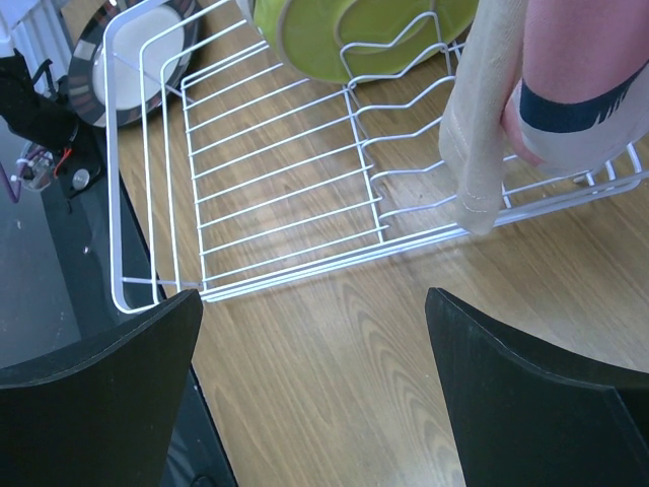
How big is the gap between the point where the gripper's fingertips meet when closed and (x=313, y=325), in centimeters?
24.0

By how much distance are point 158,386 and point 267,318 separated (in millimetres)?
289

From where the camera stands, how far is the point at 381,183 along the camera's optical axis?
384 mm

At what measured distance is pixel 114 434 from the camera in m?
0.090

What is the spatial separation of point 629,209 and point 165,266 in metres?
0.454

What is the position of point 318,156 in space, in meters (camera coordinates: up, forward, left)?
(0.092, 0.412, 0.009)

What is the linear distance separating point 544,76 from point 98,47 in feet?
2.182

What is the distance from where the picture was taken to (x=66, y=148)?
549 mm

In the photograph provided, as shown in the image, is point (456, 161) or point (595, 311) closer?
point (456, 161)

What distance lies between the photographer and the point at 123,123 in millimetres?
501

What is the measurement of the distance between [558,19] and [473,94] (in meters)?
0.093

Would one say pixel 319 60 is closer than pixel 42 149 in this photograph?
Yes

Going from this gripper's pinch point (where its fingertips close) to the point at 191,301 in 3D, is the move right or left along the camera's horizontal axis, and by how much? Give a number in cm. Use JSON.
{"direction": "left", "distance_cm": 4.2}

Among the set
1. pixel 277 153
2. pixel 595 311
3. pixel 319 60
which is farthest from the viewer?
pixel 277 153

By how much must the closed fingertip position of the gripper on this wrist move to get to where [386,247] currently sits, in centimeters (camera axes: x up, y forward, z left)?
(1.9, 14.1, -4.9)

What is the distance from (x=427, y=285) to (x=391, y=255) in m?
0.043

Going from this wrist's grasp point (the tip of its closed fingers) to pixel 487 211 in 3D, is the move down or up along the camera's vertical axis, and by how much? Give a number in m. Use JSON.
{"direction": "up", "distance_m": 0.033}

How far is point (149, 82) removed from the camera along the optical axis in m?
0.519

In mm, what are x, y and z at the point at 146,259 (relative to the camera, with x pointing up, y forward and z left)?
(-16, 471, 215)

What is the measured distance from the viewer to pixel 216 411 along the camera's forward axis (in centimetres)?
40.0

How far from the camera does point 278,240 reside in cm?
41.1

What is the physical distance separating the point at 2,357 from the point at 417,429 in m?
0.535

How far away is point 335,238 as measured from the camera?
15.34 inches

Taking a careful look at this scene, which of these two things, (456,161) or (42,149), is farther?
(42,149)

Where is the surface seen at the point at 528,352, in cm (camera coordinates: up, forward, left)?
(-2.3, 8.4, -4.3)

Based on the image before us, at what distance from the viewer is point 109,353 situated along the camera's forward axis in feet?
0.291

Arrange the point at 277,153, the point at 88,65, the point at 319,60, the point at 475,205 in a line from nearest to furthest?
the point at 475,205 → the point at 319,60 → the point at 277,153 → the point at 88,65
